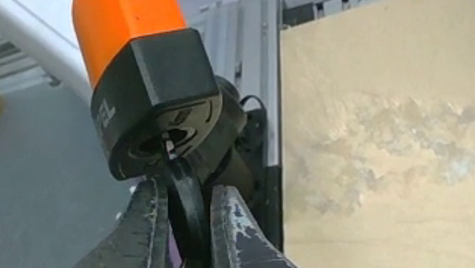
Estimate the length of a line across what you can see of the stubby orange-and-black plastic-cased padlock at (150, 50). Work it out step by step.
Physical size ≈ 2.6 cm
Endpoints: (88, 70), (199, 35)
Size in pixels = sqrt((199 - 88)^2 + (70 - 35)^2) = 116 px
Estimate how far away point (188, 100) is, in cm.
13.1
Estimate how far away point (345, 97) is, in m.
0.623
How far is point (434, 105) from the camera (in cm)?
57.0
